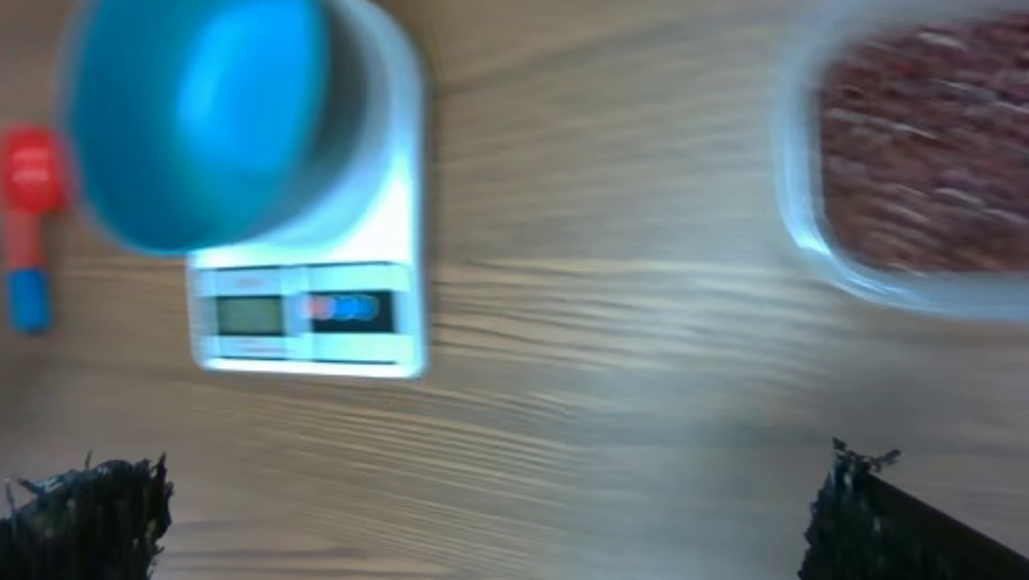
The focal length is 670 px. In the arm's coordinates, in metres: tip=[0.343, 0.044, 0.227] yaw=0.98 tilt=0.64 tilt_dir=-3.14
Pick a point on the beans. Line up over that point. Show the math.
Beans: pixel (1017, 143)
Where the gripper would land: (690, 368)
Gap right in the picture ≈ 0.116 m
Gap up in the picture ≈ 0.084 m
Picture right, in the arm's axes = (cos(yaw), sin(yaw)) = (cos(0.98), sin(0.98)) = (0.557, 0.830)
Picture up, in the arm's axes = (-sin(yaw), cos(yaw)) = (-0.830, 0.557)
Move = gap right * picture right + gap up * picture up = 0.116 * (0.557, 0.830) + 0.084 * (-0.830, 0.557) = (-0.005, 0.143) m
New position = tip + move = (0.343, 0.044) + (-0.005, 0.143) = (0.338, 0.187) m
Distance to move = sqrt((-0.005)^2 + 0.143^2) = 0.143 m
Lined up before the move (within 0.02 m)? 0.143 >= 0.02, so no
